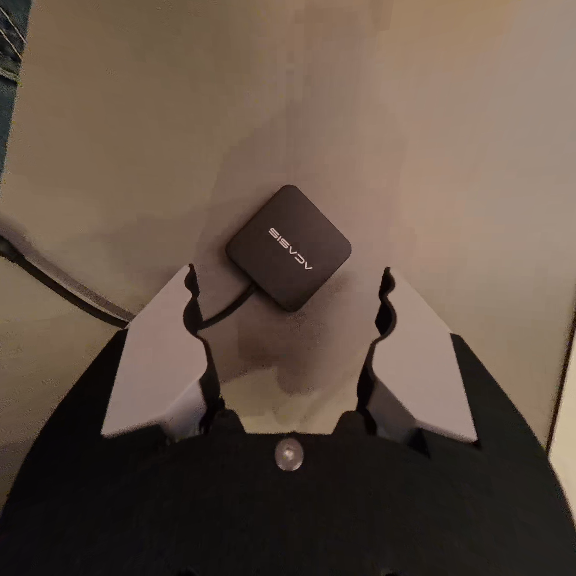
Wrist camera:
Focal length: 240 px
<question>Tell me which of the point at 540,173 and the point at 280,189 sits nearer to the lens.</question>
<answer>point at 280,189</answer>
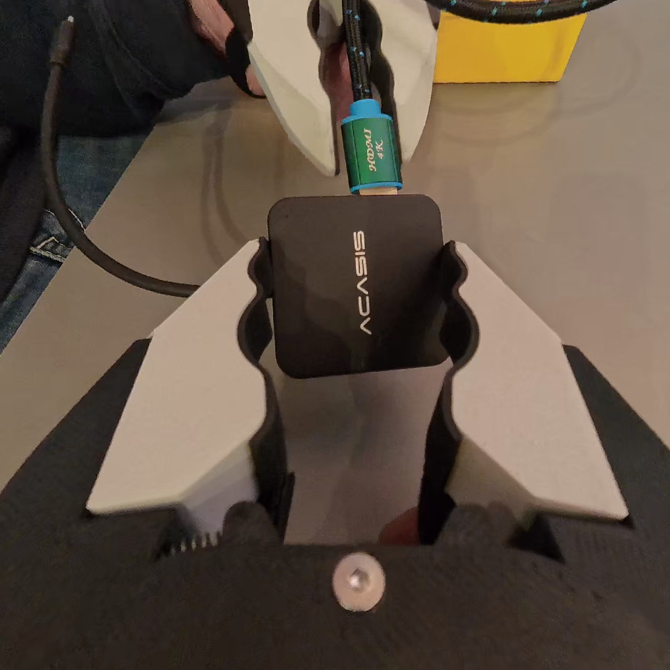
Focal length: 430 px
<question>Tell me which of the point at 400,620 and the point at 187,291 sits nearer to the lens.</question>
<answer>point at 400,620</answer>
